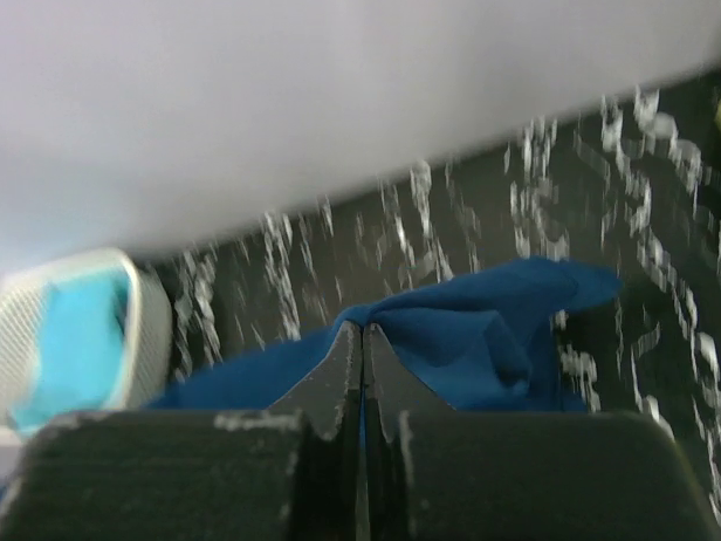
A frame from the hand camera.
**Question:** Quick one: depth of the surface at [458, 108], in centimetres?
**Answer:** 49.7 centimetres

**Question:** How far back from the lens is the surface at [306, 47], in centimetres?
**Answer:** 39.6 centimetres

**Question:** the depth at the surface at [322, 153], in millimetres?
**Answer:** 549 millimetres

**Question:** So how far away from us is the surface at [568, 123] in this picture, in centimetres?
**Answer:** 50.3 centimetres

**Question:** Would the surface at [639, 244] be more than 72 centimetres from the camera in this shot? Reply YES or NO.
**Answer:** NO

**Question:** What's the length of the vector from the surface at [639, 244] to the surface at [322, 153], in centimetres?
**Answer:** 35.5 centimetres

